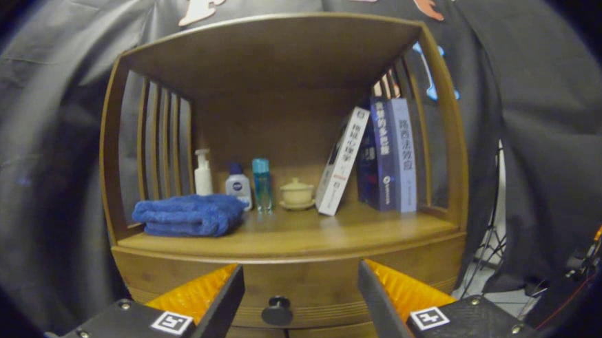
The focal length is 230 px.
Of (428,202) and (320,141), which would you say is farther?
(320,141)

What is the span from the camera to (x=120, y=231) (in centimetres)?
26.8

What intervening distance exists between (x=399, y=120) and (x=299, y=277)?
0.358 meters

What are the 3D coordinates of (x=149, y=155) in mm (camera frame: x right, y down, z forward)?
(-318, -36, 398)

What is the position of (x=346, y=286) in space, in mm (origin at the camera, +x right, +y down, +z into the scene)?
(58, 170, 246)

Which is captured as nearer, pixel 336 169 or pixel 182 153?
pixel 336 169

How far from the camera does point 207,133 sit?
61.4cm

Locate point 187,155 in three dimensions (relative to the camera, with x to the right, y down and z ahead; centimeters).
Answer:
(-32.2, -4.8, 58.1)

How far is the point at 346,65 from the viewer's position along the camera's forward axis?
18.29 inches

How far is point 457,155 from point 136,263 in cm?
50.6

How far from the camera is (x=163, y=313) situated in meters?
0.062

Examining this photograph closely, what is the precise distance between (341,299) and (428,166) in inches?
11.37

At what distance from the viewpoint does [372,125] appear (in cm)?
43.4

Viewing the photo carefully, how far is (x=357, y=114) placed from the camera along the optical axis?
44.4cm

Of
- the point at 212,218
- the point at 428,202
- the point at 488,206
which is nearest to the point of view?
the point at 212,218

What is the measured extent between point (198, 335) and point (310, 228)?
30.7 cm

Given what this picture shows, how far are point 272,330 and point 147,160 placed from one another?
426 millimetres

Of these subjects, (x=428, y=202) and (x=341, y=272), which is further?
(x=428, y=202)

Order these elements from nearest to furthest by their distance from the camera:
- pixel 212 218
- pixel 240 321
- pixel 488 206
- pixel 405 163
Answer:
pixel 240 321 → pixel 212 218 → pixel 405 163 → pixel 488 206

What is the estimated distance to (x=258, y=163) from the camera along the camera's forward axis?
520 millimetres

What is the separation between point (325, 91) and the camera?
0.618m

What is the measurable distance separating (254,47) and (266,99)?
0.259 m

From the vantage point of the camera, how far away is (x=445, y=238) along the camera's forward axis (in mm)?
250
